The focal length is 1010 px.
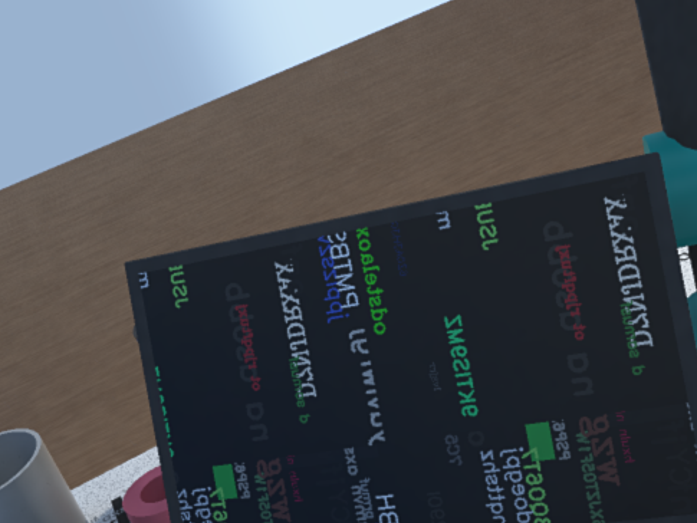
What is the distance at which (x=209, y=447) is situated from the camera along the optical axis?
0.62 metres

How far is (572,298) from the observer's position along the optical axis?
538 millimetres

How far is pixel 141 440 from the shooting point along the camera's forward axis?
7.669ft

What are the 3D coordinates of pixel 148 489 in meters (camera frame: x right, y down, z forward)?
(-0.142, 0.162, 0.725)

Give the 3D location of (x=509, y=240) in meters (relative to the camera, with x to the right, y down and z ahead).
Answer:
(0.088, -0.011, 0.548)

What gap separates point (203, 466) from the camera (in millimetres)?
618

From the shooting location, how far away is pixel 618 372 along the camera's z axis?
1.741 feet

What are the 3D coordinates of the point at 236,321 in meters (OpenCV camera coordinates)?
(-0.067, 0.036, 0.606)

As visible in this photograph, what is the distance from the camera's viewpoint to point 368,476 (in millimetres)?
581

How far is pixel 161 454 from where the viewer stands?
2.059 feet

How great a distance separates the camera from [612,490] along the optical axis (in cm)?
53.4

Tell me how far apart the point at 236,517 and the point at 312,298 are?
14.3 cm

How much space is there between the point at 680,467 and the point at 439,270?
16.6 centimetres

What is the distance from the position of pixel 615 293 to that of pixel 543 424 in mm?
82

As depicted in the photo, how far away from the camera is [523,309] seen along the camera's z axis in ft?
1.79
